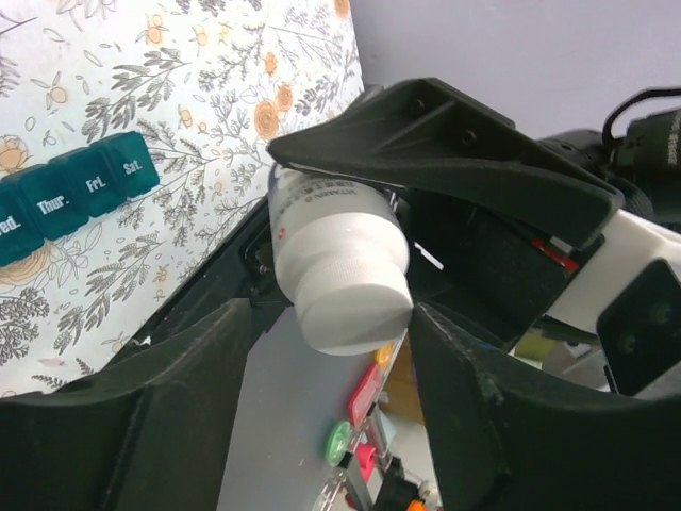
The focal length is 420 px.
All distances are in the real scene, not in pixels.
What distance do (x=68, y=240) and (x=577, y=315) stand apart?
297 millimetres

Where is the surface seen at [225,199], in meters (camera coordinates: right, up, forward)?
(-0.101, 0.056, 0.393)

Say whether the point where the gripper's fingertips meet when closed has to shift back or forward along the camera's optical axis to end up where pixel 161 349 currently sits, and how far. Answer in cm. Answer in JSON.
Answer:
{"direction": "back", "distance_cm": 5.4}

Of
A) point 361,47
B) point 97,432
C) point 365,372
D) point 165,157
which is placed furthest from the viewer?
point 365,372

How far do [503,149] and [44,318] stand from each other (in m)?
0.28

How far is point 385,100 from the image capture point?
0.583 ft

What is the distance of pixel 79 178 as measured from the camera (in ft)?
0.81

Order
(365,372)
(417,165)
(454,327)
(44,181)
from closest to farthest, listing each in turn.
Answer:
1. (454,327)
2. (417,165)
3. (44,181)
4. (365,372)

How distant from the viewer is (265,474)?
1.755 feet

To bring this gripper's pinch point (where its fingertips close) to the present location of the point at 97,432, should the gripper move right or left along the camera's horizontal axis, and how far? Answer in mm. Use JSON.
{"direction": "left", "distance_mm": 30}

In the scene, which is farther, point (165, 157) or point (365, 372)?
point (365, 372)

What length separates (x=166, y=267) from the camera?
0.35m

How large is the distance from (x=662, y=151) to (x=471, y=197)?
11.3cm

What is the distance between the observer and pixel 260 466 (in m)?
0.52

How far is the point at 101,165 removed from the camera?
0.26 metres

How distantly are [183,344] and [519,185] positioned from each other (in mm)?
122

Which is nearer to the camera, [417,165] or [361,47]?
[417,165]

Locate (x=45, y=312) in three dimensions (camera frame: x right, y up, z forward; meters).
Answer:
(-0.184, -0.034, 0.265)

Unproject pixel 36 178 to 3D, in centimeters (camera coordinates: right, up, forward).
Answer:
(-16.3, 4.5, 22.8)

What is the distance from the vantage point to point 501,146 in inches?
6.45

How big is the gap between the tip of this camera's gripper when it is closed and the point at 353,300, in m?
0.02

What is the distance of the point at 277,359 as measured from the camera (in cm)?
51.8

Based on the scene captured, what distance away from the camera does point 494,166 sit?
14.8 cm

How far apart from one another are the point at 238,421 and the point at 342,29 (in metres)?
0.49

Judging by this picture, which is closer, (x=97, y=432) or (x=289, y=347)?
(x=97, y=432)

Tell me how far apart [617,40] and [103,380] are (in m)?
0.62

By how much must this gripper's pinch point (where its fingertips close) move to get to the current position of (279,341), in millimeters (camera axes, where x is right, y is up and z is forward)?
(-64, -83, 367)
